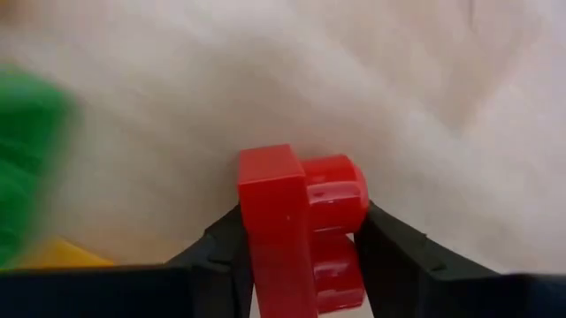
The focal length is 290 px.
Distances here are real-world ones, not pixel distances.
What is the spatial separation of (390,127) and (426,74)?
0.076 feet

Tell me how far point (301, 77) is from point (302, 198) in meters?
0.046

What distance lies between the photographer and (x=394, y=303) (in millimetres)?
71

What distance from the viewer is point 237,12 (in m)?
0.094

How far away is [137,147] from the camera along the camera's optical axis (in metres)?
0.103

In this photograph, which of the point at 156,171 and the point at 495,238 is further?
the point at 495,238

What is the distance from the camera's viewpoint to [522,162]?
0.395 feet

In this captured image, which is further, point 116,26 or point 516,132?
point 516,132

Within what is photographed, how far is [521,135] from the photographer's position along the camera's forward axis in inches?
4.60

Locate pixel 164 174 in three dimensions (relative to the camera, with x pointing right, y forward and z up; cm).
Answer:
(-4.5, 10.6, -0.5)

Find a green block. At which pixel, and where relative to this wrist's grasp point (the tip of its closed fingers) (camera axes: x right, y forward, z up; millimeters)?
[26, 150], offset (-95, -16, 22)

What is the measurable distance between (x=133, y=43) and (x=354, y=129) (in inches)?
3.24

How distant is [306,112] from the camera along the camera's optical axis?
105 mm

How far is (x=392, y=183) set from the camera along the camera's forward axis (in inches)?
4.60

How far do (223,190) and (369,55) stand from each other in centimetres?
7.4

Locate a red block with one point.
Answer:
(296,225)

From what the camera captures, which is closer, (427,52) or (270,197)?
(270,197)

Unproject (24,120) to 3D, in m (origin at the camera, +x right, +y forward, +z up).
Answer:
(-0.081, 0.088, 0.013)

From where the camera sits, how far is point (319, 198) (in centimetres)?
8.2
